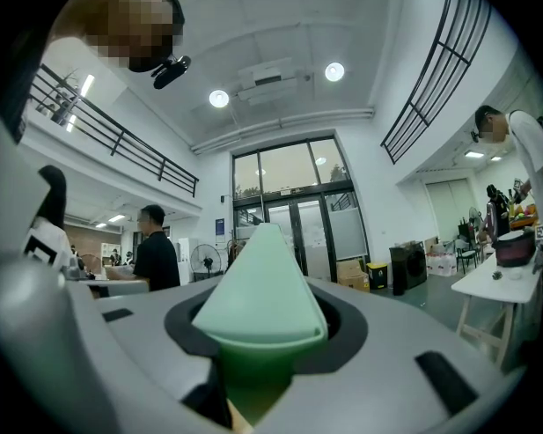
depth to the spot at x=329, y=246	2.91 metres.
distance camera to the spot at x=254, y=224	3.48 metres.
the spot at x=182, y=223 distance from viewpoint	3.68 metres.
